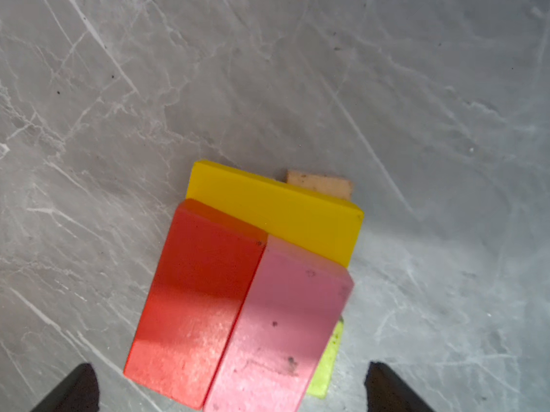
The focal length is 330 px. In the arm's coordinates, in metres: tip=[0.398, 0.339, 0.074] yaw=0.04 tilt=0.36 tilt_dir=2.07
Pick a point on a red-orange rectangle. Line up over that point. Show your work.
Red-orange rectangle: at (196, 299)
Spot straight below the gripper: (233, 354)
Gap right in the image ≈ -0.011 m
Gap up in the image ≈ 0.017 m
Image right, in the arm's axes = (cos(yaw), sin(yaw)) = (cos(0.04), sin(0.04)) = (0.999, 0.040)
Image up, in the arm's axes = (-sin(yaw), cos(yaw)) = (-0.040, 0.999)
Move = gap right × image right + gap up × image up = -0.011 × (0.999, 0.040) + 0.017 × (-0.040, 0.999) = (-0.012, 0.017) m
Target = tip + move = (0.398, 0.339) + (-0.012, 0.017) = (0.386, 0.356) m
Distance to move = √((-0.012)² + 0.017²) = 0.021 m
Lined up to begin with (within 0.02 m)? 0.021 ≥ 0.02, so no
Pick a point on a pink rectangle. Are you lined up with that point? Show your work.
Pink rectangle: at (275, 340)
Spot straight below the gripper: (233, 354)
Gap right in the image ≈ 0.013 m
Gap up in the image ≈ 0.006 m
Image right, in the arm's axes = (cos(yaw), sin(yaw)) = (cos(0.04), sin(0.04)) = (0.999, 0.040)
Image up, in the arm's axes = (-sin(yaw), cos(yaw)) = (-0.040, 0.999)
Move = gap right × image right + gap up × image up = 0.013 × (0.999, 0.040) + 0.006 × (-0.040, 0.999) = (0.013, 0.007) m
Target = tip + move = (0.398, 0.339) + (0.013, 0.007) = (0.411, 0.346) m
Distance to move = √(0.013² + 0.007²) = 0.015 m
Lined up (within 0.02 m)? 0.015 < 0.02, so yes
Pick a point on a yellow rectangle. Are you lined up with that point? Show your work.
Yellow rectangle: at (280, 206)
Spot straight below the gripper: (233, 354)
Gap right in the image ≈ 0.014 m
Gap up in the image ≈ 0.043 m
Image right, in the arm's axes = (cos(yaw), sin(yaw)) = (cos(0.04), sin(0.04)) = (0.999, 0.040)
Image up, in the arm's axes = (-sin(yaw), cos(yaw)) = (-0.040, 0.999)
Move = gap right × image right + gap up × image up = 0.014 × (0.999, 0.040) + 0.043 × (-0.040, 0.999) = (0.012, 0.044) m
Target = tip + move = (0.398, 0.339) + (0.012, 0.044) = (0.410, 0.383) m
Distance to move = √(0.012² + 0.044²) = 0.046 m
Lined up (within 0.02 m)? 0.046 ≥ 0.02, so no
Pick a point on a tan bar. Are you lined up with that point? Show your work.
Tan bar: at (321, 184)
Spot straight below the gripper: (233, 354)
Gap right in the image ≈ 0.029 m
Gap up in the image ≈ 0.049 m
Image right, in the arm's axes = (cos(yaw), sin(yaw)) = (cos(0.04), sin(0.04)) = (0.999, 0.040)
Image up, in the arm's axes = (-sin(yaw), cos(yaw)) = (-0.040, 0.999)
Move = gap right × image right + gap up × image up = 0.029 × (0.999, 0.040) + 0.049 × (-0.040, 0.999) = (0.027, 0.050) m
Target = tip + move = (0.398, 0.339) + (0.027, 0.050) = (0.425, 0.389) m
Distance to move = √(0.027² + 0.050²) = 0.057 m
Lined up (within 0.02 m)? 0.057 ≥ 0.02, so no
